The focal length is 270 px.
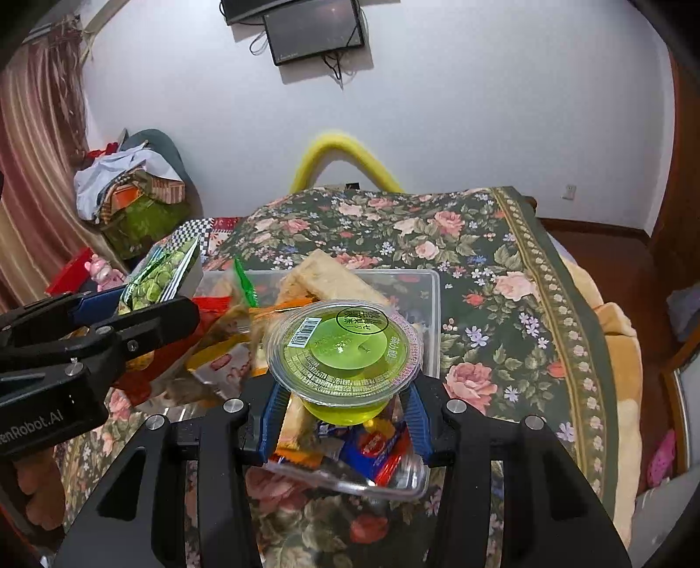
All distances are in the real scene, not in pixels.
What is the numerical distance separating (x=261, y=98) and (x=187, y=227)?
0.741 metres

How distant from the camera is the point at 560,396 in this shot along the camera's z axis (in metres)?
0.156

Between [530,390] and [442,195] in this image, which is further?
[442,195]

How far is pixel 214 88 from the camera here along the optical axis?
0.969m

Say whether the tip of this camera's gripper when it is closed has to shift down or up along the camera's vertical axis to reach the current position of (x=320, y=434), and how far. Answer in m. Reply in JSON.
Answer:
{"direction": "down", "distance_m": 0.052}

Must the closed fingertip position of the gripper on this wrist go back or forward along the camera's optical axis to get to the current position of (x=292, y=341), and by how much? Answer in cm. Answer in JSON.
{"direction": "back", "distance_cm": 2.4}

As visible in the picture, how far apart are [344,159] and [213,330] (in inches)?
47.89

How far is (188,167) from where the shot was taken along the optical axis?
1.316 metres

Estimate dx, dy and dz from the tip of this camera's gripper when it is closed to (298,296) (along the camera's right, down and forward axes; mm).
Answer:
(-29, -33, 43)

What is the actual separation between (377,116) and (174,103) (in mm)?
1120

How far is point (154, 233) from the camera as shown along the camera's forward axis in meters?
1.211

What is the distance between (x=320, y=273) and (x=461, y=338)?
15.6 centimetres

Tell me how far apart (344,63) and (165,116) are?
105.3cm

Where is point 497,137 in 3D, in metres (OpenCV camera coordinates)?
(0.724, -0.709, 0.960)

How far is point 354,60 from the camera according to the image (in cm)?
84.5

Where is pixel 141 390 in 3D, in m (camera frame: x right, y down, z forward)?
(-0.122, 0.061, 0.123)

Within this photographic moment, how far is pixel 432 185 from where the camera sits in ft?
4.008

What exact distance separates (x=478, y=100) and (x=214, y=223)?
1.195 meters

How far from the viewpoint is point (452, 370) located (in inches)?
8.53

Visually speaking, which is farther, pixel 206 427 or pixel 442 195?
pixel 442 195

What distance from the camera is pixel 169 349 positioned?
0.145 metres

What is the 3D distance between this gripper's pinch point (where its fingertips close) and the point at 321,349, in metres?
0.033

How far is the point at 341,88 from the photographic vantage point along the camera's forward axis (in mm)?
949

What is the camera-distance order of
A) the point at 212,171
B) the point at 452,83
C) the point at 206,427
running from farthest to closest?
the point at 212,171, the point at 452,83, the point at 206,427

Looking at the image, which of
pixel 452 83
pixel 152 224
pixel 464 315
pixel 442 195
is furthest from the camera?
pixel 152 224

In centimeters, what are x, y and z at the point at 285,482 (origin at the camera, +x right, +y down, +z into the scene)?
(-4.4, 15.0, 17.0)

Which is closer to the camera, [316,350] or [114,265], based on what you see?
[316,350]
